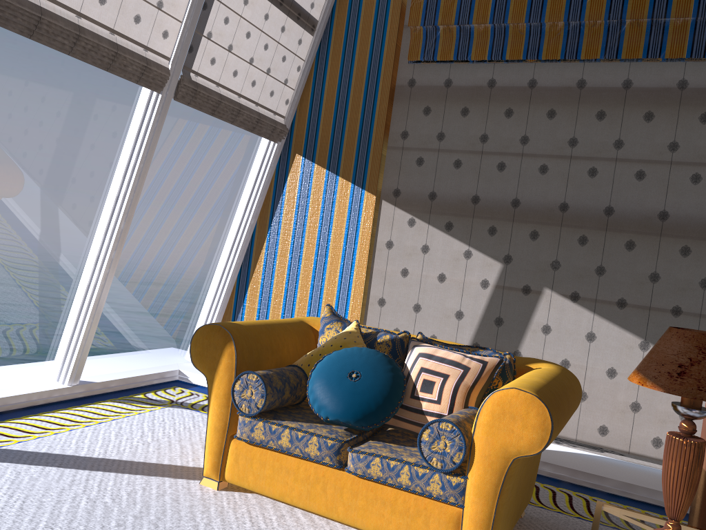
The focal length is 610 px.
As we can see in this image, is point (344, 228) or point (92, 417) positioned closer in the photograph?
point (92, 417)

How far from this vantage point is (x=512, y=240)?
4.61m

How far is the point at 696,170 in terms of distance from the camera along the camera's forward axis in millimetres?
4122

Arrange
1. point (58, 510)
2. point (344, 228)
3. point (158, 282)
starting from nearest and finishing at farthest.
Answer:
point (58, 510), point (344, 228), point (158, 282)

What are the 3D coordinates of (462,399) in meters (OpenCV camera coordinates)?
(0.45, 0.60, 2.85)

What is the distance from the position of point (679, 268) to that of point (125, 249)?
86.7 ft

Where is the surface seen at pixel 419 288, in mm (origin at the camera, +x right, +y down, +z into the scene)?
(427, 133, 4890)

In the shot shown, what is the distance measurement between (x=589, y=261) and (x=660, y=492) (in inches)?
61.9

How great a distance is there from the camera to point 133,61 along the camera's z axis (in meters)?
3.73

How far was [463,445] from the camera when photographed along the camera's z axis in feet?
8.15

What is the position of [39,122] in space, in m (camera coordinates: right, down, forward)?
(-12.93, -5.90, 24.22)

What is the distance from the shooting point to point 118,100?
26.2m

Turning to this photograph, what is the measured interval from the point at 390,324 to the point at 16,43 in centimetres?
2472

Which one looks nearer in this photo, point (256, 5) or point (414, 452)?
point (414, 452)

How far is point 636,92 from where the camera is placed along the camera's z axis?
14.1 feet

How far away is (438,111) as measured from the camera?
4.88 meters

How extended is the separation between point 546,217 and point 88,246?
25.3 m

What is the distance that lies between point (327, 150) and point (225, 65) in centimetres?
114

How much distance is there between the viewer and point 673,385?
81.5 inches

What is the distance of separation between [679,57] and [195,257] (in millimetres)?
27390

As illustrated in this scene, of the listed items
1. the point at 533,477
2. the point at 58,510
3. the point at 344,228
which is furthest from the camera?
the point at 344,228

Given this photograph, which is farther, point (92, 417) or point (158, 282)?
point (158, 282)

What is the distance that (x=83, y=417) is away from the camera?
3.92 meters
